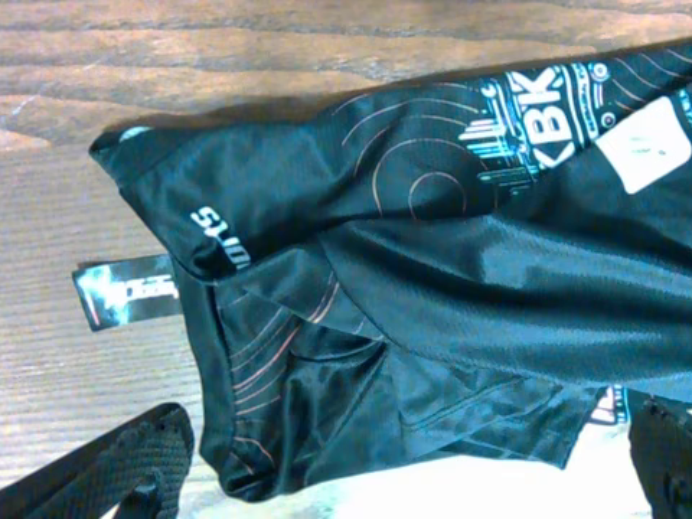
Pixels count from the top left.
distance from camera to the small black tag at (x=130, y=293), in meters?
The small black tag at (x=130, y=293) sits about 0.219 meters away.
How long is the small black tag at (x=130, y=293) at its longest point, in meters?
around 0.045 meters
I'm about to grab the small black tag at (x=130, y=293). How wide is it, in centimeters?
Around 3.1 centimeters, I'd say.
